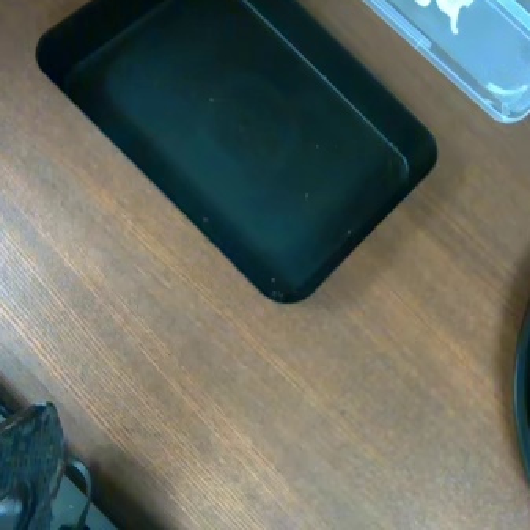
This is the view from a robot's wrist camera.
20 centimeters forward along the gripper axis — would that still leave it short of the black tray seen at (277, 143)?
yes

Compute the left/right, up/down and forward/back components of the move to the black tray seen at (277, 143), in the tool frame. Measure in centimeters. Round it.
left 3 centimeters / down 4 centimeters / forward 34 centimeters

